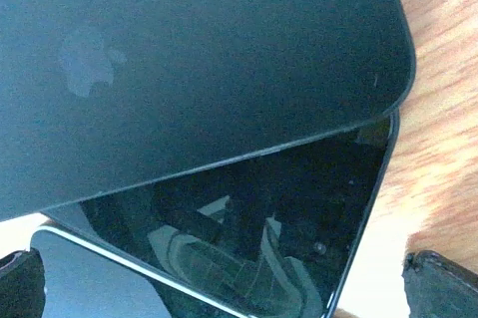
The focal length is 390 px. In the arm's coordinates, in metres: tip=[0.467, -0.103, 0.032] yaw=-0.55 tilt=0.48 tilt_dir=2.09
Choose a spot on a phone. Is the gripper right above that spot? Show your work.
Phone: at (165, 38)
Where the gripper would land: (240, 251)
Error right in the image: about -0.016 m
Error up in the image: about 0.055 m
Image right, in the arm's axes = (cos(yaw), sin(yaw)) = (cos(-0.55), sin(-0.55)) = (0.853, -0.523)
Image up, in the arm's axes = (-sin(yaw), cos(yaw)) = (0.523, 0.853)
Move = error right * image right + error up * image up = -0.016 * (0.853, -0.523) + 0.055 * (0.523, 0.853) = (0.015, 0.055) m
Goal = tip + move = (0.467, -0.103) + (0.015, 0.055) = (0.482, -0.048) m
Length of the move = sqrt(0.015^2 + 0.055^2) = 0.057 m
Lined up (within 0.02 m)? 0.057 >= 0.02, so no
